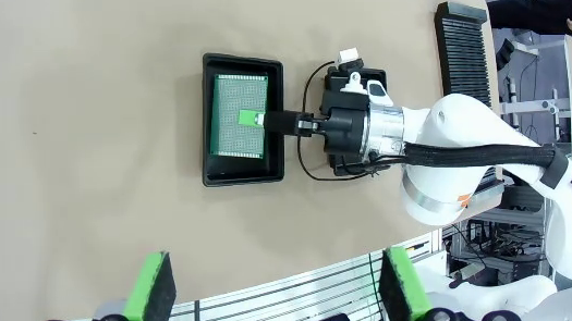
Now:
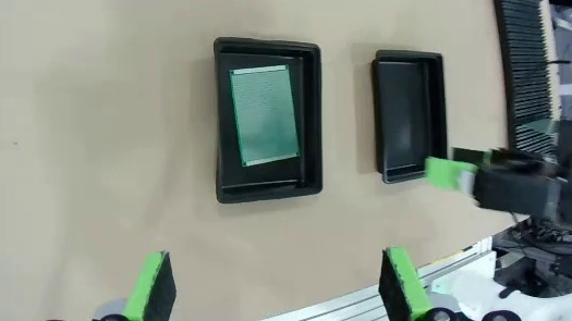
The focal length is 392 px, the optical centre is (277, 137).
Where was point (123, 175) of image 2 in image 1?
[123, 162]
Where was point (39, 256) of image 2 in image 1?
[49, 229]
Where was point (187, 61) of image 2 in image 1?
[177, 71]
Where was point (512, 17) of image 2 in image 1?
[452, 39]
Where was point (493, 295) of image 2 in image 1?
[444, 286]
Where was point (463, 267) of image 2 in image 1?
[416, 263]
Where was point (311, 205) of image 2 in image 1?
[277, 191]
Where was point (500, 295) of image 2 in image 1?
[450, 285]
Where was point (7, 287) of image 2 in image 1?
[18, 257]
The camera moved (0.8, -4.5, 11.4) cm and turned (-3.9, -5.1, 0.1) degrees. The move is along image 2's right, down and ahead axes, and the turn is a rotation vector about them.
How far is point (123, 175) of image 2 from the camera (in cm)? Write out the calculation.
In image 1: (123, 162)
Lens distortion: too large to triangulate
Depth by eye: about 42.5 cm
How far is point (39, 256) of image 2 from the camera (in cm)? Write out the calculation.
In image 1: (49, 229)
Lens distortion: too large to triangulate
Depth by eye: about 38.5 cm
